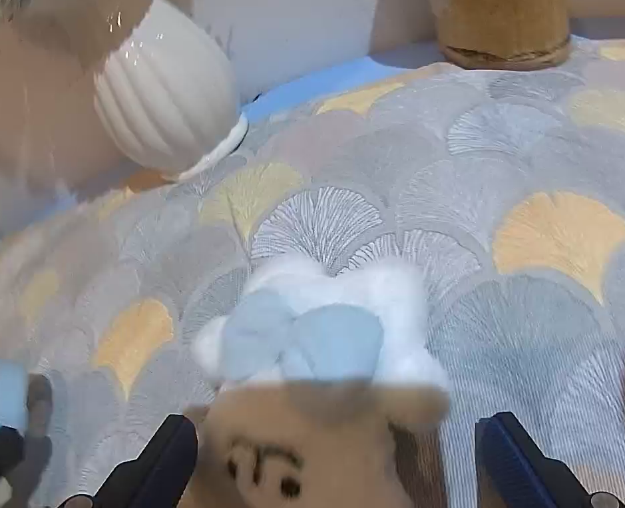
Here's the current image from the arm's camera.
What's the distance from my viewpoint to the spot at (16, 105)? 28.6 centimeters
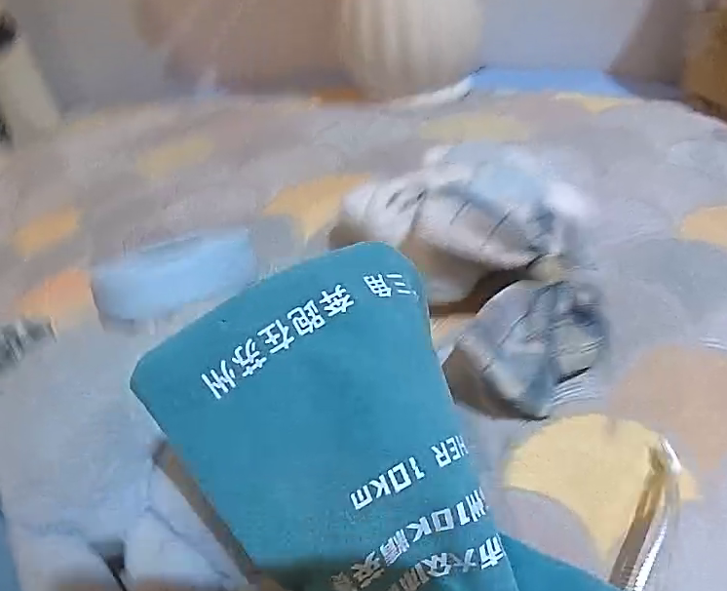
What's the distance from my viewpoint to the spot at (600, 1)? 37.0 centimeters
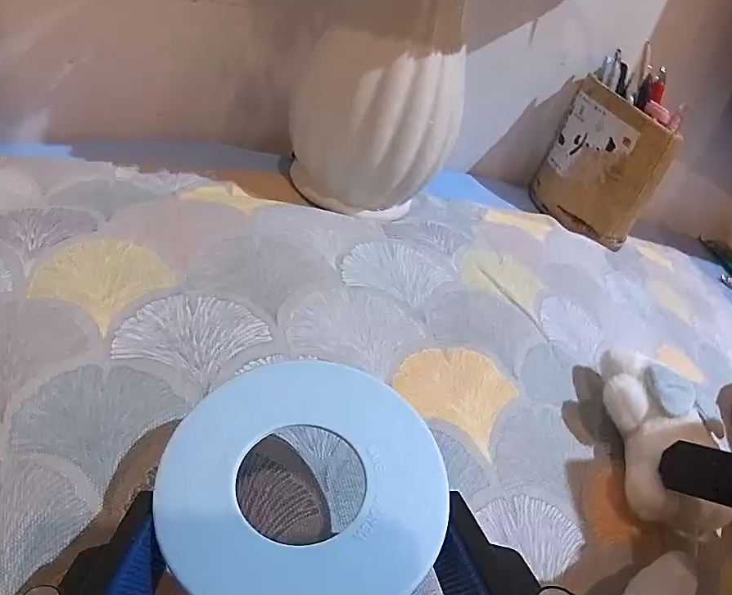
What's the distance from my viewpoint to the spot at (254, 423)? 10.0 centimeters
